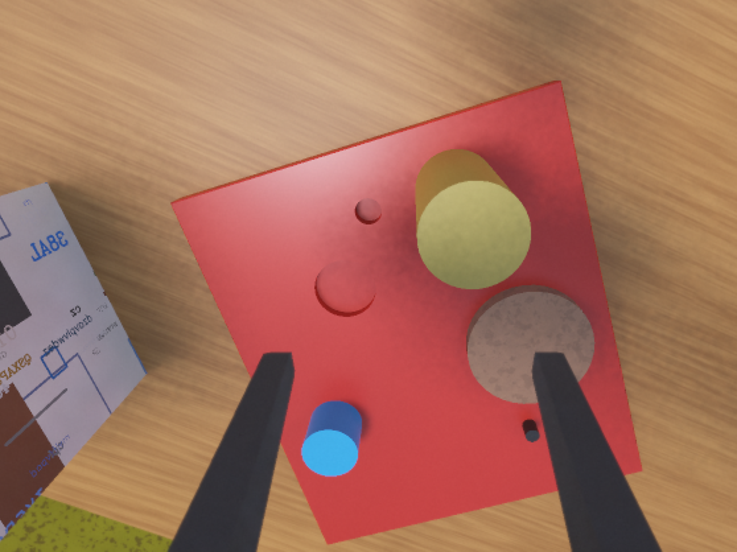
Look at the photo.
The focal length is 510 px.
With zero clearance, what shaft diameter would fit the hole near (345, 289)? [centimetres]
2.5
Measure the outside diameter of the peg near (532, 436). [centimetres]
0.6
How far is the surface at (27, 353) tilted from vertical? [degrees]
0
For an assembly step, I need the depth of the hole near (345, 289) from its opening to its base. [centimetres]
0.4
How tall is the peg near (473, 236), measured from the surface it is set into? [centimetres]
5.9
